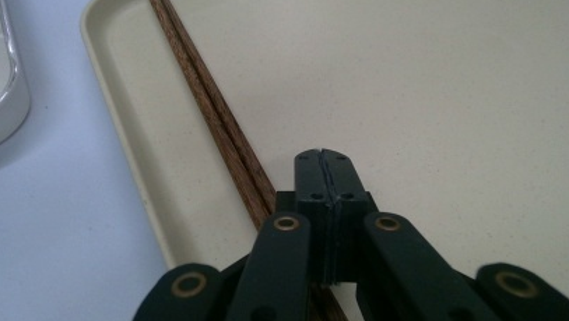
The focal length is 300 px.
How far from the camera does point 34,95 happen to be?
146 millimetres

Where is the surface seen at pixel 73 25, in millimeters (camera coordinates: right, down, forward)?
(-119, -76, 171)

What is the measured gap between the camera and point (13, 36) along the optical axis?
0.156m

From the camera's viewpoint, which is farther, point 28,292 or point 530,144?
point 530,144

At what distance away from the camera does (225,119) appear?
0.422ft

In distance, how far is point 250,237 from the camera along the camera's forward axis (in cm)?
10.9

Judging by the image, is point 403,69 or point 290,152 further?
point 403,69

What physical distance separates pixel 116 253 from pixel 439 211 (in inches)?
4.70

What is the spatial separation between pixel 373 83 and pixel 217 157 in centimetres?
8.1

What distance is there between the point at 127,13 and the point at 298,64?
4.04 inches

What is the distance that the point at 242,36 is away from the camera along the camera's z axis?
16.1 centimetres

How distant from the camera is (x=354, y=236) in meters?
0.078

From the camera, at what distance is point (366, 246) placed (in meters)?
0.070

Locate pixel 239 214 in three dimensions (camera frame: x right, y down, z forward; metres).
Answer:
(-0.017, 0.020, 0.113)

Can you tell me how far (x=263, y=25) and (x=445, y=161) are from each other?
0.115 metres

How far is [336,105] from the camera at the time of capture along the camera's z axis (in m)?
0.138

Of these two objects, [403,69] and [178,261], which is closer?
[178,261]

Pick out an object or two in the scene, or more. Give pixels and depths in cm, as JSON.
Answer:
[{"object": "square white plate", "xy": [6, 95], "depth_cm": 12.0}, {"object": "beige tray", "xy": [445, 95], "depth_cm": 14.0}]
